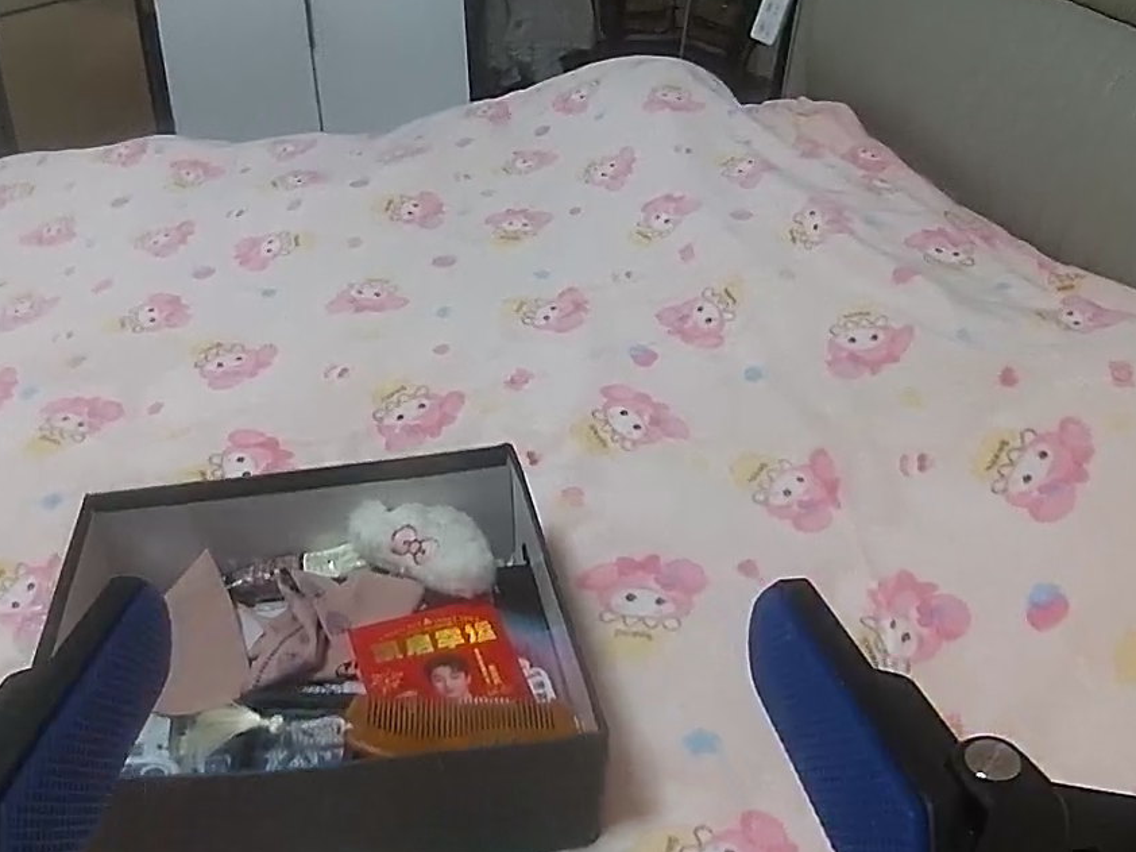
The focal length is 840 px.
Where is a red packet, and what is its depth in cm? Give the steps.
Position in the image: (435, 655)
Opposite edges: (355, 654), (515, 650)
Apparent size = √((515 - 355)² + (654 - 650)²) = 160 px
Actual size ≈ 9.4 cm
Distance = focal length × actual size / apparent size = 840 × 9.4 / 160 = 49.4 cm
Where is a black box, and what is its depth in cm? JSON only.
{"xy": [509, 801], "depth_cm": 36.3}
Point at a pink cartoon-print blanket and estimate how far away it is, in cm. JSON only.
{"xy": [1078, 502], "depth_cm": 42.0}
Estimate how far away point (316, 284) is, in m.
0.936
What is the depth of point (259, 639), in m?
0.473
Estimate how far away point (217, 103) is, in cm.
202.3
